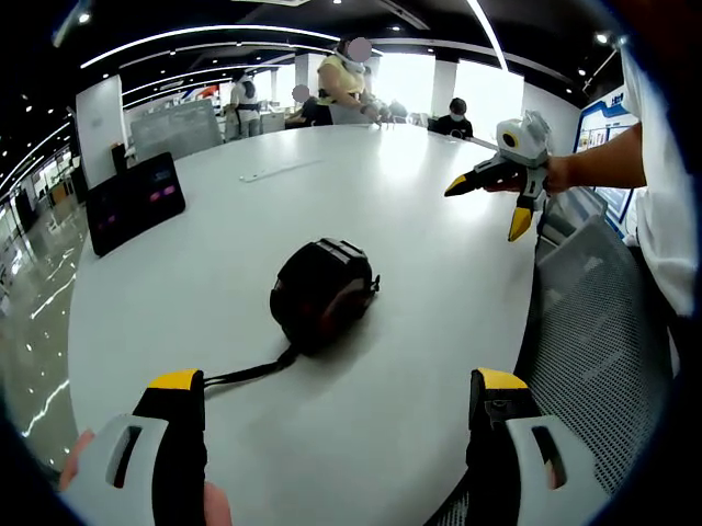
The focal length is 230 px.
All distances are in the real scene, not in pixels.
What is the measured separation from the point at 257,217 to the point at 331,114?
1.367 m

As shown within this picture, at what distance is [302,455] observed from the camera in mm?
128

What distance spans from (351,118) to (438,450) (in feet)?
5.698

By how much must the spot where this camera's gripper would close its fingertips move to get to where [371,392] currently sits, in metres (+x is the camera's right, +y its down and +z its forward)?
(0.018, 0.046, 0.056)

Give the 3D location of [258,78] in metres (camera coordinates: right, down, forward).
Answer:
(-2.356, -5.096, 4.410)

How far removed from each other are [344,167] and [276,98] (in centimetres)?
621.2

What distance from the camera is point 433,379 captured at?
0.591ft

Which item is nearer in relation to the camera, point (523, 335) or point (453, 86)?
point (523, 335)

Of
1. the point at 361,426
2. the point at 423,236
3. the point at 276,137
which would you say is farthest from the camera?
the point at 276,137

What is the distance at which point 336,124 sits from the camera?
4.534 ft

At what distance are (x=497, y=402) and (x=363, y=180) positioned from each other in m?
0.519

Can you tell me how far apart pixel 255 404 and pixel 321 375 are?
6.3cm

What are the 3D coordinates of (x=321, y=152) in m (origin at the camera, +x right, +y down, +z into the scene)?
(-0.078, -0.377, 0.703)

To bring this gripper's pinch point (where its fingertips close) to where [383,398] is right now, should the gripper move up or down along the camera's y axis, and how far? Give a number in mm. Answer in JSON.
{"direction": "down", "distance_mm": 50}

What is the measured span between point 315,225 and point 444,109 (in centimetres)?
558.4

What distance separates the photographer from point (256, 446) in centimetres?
12.7

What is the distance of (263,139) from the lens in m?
0.913

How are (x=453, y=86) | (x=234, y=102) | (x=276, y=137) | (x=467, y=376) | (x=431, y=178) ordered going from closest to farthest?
(x=467, y=376) → (x=431, y=178) → (x=276, y=137) → (x=234, y=102) → (x=453, y=86)

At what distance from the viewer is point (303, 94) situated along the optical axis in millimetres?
3285

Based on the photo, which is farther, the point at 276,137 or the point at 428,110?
the point at 428,110

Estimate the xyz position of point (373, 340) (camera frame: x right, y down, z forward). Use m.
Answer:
(0.027, 0.070, 0.211)

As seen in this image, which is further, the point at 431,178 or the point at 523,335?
the point at 431,178

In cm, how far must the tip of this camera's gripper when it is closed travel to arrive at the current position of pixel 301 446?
8.6

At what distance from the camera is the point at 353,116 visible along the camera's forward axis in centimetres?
139.5

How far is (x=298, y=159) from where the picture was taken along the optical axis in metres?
0.636

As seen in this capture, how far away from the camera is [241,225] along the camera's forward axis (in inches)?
13.77

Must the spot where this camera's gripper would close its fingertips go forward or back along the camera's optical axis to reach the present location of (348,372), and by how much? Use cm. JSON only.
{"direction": "forward", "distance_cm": 6.9}
